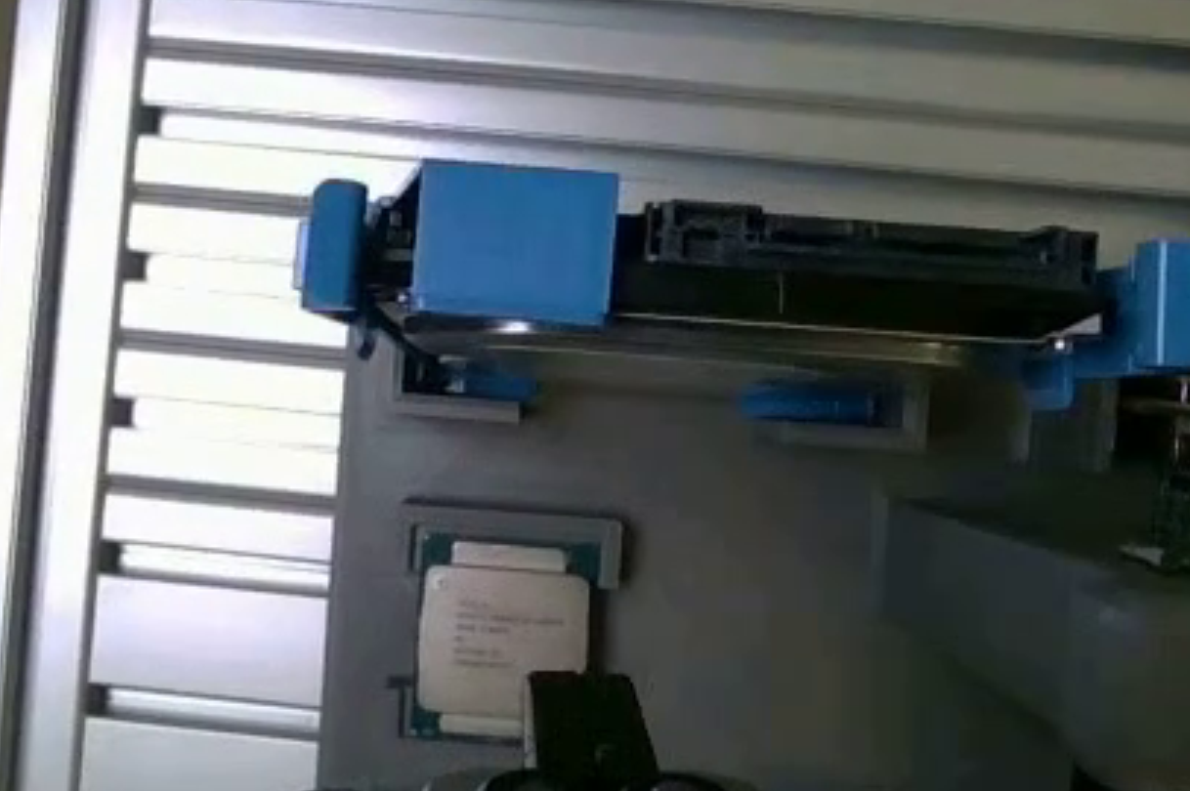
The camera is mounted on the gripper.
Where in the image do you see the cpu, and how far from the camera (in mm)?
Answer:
column 505, row 625, 285 mm
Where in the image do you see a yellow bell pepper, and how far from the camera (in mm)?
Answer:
no yellow bell pepper visible
